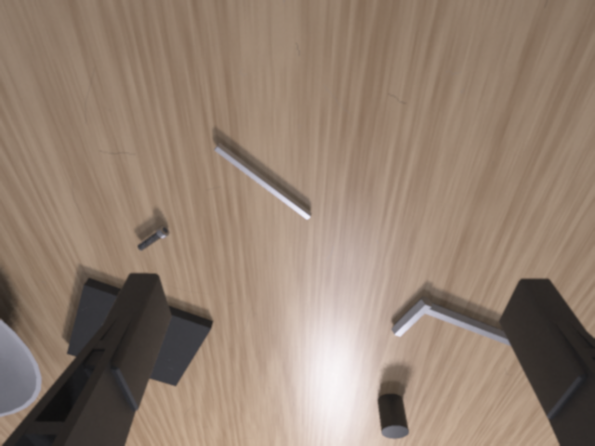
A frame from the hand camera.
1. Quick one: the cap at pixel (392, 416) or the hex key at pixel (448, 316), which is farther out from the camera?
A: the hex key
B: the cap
B
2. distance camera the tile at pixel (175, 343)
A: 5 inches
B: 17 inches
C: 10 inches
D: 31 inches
C
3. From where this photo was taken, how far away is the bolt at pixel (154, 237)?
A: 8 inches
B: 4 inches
A
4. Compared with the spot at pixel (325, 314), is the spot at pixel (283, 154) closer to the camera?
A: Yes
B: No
A
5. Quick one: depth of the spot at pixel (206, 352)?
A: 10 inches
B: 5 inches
A
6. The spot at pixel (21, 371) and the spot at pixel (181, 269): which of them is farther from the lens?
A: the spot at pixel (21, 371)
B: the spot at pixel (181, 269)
A
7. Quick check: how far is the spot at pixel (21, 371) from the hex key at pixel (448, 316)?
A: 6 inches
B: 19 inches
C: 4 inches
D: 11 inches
D
